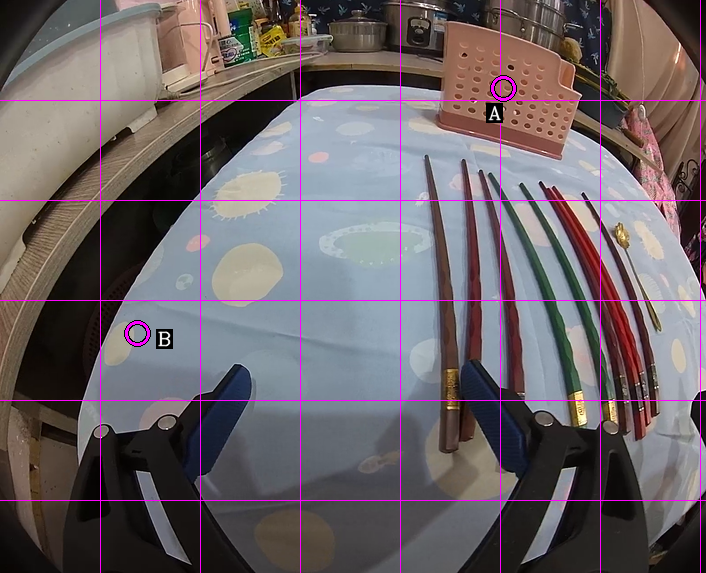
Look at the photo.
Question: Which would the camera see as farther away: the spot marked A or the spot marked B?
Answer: spot marked A

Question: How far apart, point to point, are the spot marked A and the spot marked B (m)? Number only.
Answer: 0.42

